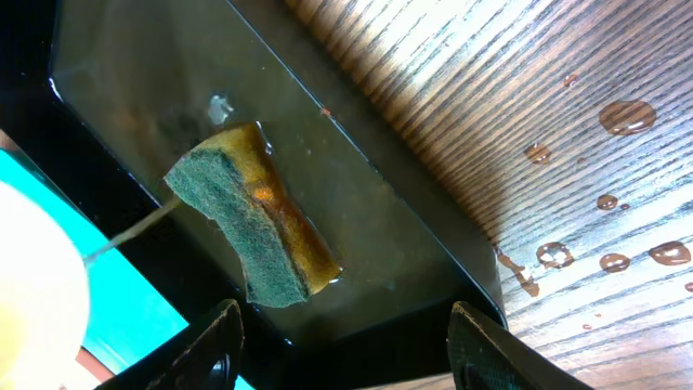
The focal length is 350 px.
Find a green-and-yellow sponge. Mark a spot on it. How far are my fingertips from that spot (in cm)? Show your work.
Where the fingertips would meet: at (342, 322), depth ≈ 9.5 cm
Green-and-yellow sponge: at (255, 218), depth ≈ 16.9 cm
Forward = object depth - fingertip depth = 16.9 - 9.5 = 7.4 cm
Right of the fingertips ≈ -4.2 cm
Down from the fingertips ≈ -2.3 cm
Total distance = √(forward² + right² + down²) = √(7.4² + (-4.2)² + (-2.3)²) = 8.8 cm
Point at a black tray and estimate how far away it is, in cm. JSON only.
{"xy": [422, 255], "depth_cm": 16.9}
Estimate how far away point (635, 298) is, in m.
0.137
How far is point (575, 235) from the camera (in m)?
0.136
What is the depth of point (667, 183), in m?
0.115
